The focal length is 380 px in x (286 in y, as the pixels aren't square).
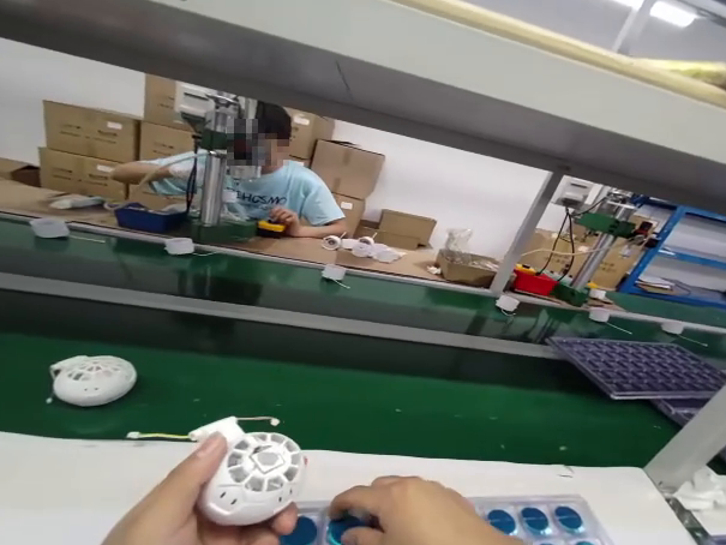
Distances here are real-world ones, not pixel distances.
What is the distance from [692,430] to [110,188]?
10.875 feet

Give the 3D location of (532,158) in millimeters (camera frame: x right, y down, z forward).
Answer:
(386, -345, 814)

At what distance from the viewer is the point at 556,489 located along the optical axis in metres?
0.378

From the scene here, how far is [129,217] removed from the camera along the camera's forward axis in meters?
1.073

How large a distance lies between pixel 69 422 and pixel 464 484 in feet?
1.397

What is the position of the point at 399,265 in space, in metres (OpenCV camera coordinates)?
(0.116, -0.028, 1.150)

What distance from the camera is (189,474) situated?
0.227m

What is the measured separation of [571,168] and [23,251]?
1240mm

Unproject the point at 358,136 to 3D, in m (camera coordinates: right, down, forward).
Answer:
(-0.015, -1.341, 2.859)

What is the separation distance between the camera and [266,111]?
995 mm

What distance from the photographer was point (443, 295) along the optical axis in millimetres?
1120

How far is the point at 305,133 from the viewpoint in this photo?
2.272 m

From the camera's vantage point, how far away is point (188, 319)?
3.773 feet

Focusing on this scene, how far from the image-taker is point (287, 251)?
107.8cm

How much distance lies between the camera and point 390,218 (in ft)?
9.695
